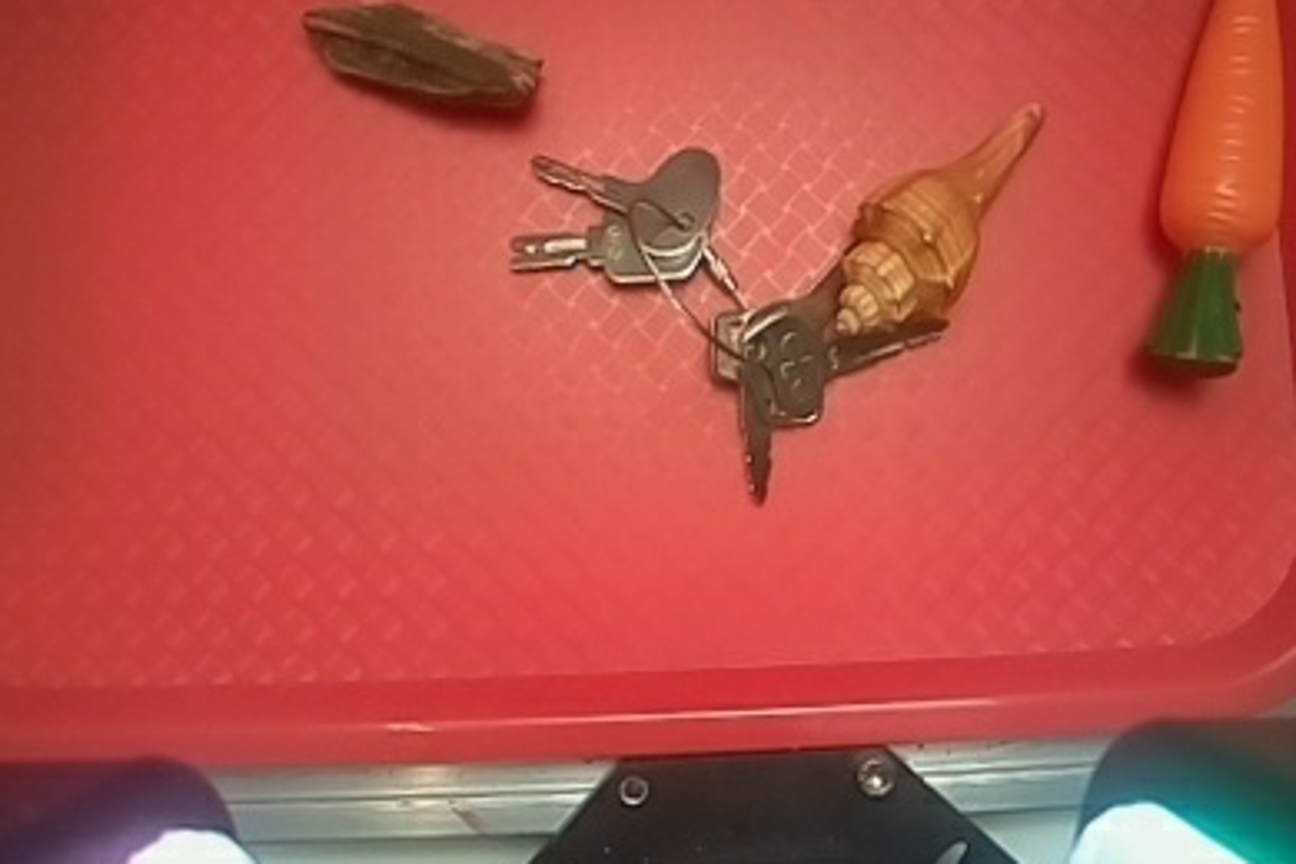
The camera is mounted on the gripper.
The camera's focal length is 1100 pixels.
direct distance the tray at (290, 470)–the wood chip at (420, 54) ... 118 millimeters
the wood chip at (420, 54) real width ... 24 millimeters
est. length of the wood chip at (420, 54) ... 70 millimeters
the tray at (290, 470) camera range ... 299 millimeters
